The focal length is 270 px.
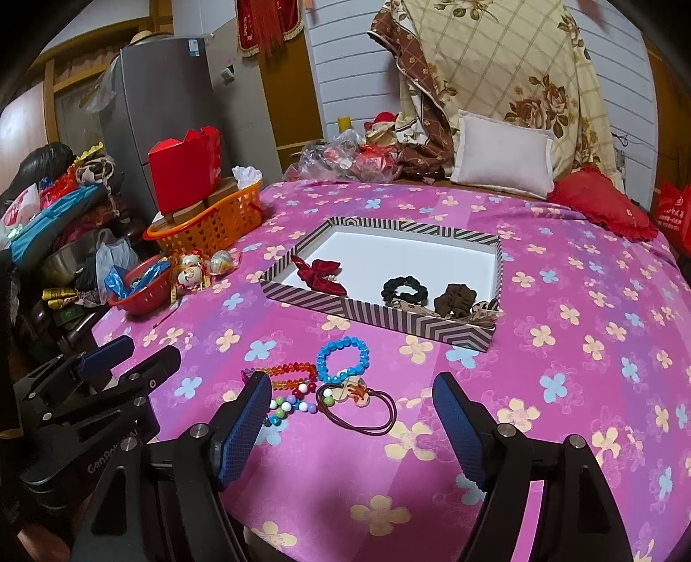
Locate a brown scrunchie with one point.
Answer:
(454,298)

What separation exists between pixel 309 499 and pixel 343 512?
31mm

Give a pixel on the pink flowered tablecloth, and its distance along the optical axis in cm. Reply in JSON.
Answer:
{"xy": [562, 389], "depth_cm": 20.7}

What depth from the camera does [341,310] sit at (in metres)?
0.337

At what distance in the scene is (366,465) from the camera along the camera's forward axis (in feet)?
0.656

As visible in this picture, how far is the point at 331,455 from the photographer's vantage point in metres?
0.211

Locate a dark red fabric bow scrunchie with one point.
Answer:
(318, 273)

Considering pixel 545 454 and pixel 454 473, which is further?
pixel 454 473

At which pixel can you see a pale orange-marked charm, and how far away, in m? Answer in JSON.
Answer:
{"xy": [359, 400], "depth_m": 0.247}

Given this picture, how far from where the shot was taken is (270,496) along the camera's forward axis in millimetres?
183

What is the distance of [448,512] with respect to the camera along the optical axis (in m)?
0.154

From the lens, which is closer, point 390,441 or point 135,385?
point 135,385

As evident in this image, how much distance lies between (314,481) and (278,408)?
80 millimetres

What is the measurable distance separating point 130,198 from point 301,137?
3.319 ft

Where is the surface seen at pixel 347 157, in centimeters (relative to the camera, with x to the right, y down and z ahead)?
(0.0, -61.6, 97.7)

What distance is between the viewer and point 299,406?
24.9 cm

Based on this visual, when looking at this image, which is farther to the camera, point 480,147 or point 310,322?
point 480,147

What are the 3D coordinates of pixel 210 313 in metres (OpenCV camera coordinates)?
(-0.228, 0.011, 0.400)

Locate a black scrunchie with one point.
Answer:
(404,289)

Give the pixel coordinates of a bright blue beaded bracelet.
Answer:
(343, 361)

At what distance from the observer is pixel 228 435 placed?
7.1 centimetres

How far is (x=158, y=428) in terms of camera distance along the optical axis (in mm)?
95

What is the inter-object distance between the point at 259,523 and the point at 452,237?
47.9 cm
